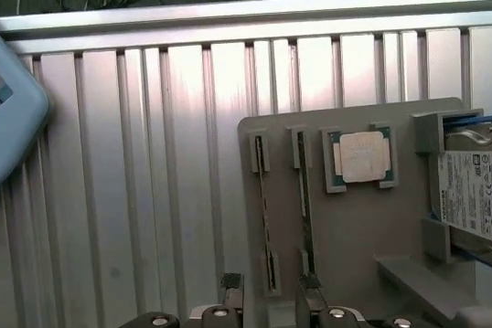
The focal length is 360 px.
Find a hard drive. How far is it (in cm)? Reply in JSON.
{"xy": [477, 196], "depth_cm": 25.5}
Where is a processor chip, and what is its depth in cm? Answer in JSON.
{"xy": [358, 157], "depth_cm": 31.5}
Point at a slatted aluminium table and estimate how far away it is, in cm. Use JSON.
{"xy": [132, 178], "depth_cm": 34.0}
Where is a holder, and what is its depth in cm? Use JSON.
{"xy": [349, 251], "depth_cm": 33.3}
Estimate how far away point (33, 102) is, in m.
0.30
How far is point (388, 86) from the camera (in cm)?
33.3
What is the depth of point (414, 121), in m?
0.33
